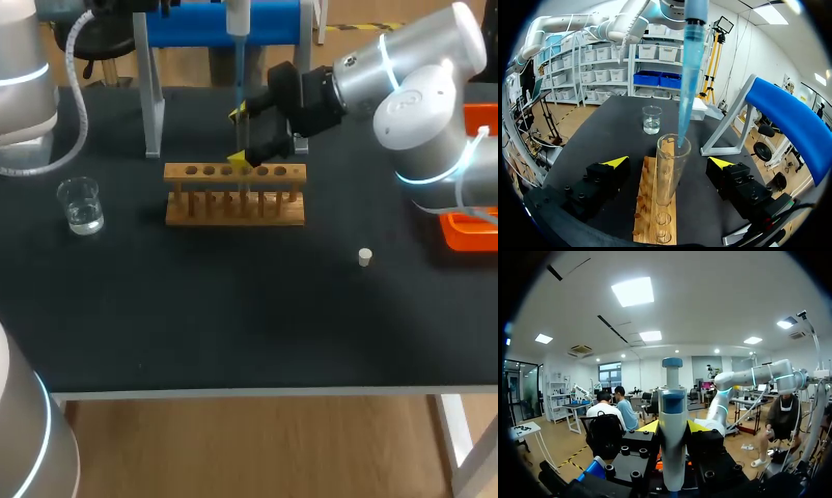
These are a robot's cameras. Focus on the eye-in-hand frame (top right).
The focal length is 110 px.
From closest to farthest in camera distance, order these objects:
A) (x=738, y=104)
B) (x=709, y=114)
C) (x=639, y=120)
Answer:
(x=738, y=104), (x=639, y=120), (x=709, y=114)

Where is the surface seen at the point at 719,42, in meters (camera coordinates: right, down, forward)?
(0.845, -1.320, 1.342)

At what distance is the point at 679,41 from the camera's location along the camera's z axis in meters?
1.416

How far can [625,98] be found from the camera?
60.2 centimetres

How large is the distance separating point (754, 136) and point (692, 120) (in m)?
2.134

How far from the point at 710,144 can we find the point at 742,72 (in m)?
2.660

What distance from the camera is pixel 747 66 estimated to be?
191.2cm

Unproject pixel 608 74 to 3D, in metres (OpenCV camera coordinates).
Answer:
(-1.124, -0.853, 1.654)

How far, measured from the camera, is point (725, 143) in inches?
15.09

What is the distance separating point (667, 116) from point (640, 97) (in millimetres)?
252

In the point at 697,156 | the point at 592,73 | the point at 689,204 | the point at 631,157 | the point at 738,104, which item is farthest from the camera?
the point at 592,73

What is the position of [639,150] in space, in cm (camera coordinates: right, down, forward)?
(-9.1, 9.0, 30.8)

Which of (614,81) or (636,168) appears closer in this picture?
(636,168)

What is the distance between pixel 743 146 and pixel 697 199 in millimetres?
305

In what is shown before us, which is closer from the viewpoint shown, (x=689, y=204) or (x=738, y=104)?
(x=689, y=204)

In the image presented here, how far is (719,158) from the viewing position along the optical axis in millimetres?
314

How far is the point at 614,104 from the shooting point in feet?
1.735

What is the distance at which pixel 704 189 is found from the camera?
0.731 ft

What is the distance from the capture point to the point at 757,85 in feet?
0.590

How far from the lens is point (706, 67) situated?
1547 millimetres

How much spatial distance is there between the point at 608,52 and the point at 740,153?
2.159m

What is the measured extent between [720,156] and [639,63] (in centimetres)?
212.4

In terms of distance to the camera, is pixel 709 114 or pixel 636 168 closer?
pixel 636 168
